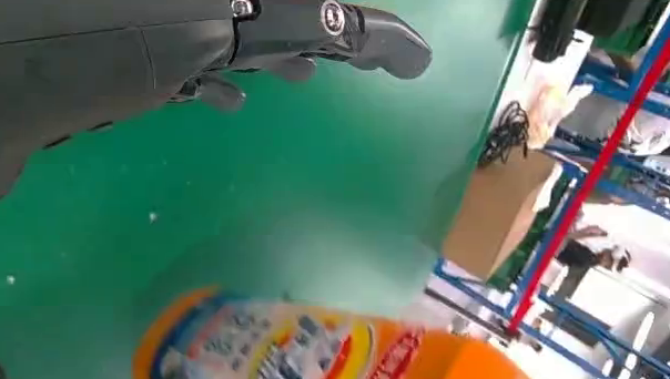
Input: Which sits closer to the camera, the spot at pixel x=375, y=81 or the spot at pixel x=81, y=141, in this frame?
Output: It looks like the spot at pixel x=81, y=141 is nearer.
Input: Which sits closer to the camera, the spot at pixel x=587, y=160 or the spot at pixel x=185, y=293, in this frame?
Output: It looks like the spot at pixel x=185, y=293 is nearer.
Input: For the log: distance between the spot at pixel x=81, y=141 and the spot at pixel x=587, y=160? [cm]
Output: It comes to 294.7 cm.
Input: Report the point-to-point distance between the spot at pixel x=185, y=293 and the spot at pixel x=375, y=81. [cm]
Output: Looks like 28.1 cm.
